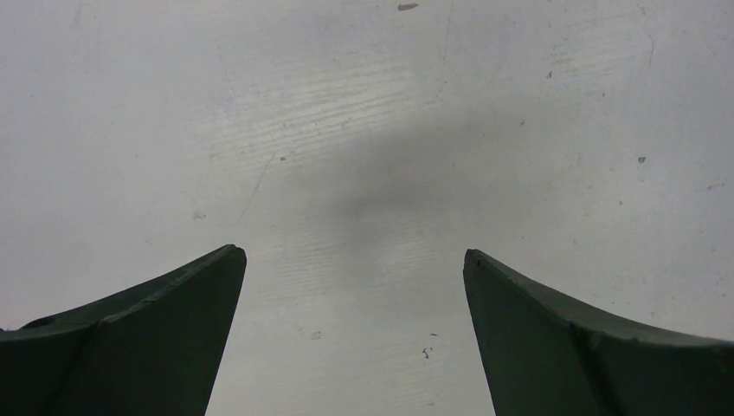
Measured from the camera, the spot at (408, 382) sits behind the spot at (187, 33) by 49 mm.
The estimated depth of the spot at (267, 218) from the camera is 260 mm.
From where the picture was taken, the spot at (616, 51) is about 236 mm away.
